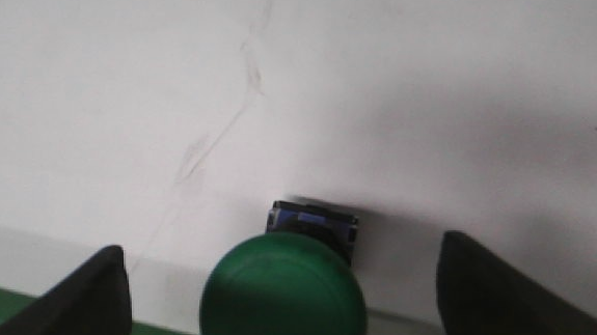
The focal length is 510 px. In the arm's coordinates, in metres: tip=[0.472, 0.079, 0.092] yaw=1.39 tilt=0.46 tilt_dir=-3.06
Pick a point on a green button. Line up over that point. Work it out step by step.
Green button: at (283, 311)
Spot straight below the gripper: (291, 278)
Gap right in the image: about -0.002 m
Gap up in the image: about -0.007 m
Image right, in the arm's axes = (cos(yaw), sin(yaw)) = (cos(1.39), sin(1.39)) = (0.180, 0.984)
Image up, in the arm's axes = (-sin(yaw), cos(yaw)) = (-0.984, 0.180)
Move = gap right * image right + gap up * image up = -0.002 * (0.180, 0.984) + (-0.007) * (-0.984, 0.180) = (0.007, -0.003) m
Target = tip + move = (0.472, 0.079) + (0.007, -0.003) = (0.479, 0.076) m
Length of the move = sqrt(0.007^2 + (-0.003)^2) = 0.008 m
Lined up before moving (within 0.02 m)? 0.008 < 0.02, so yes
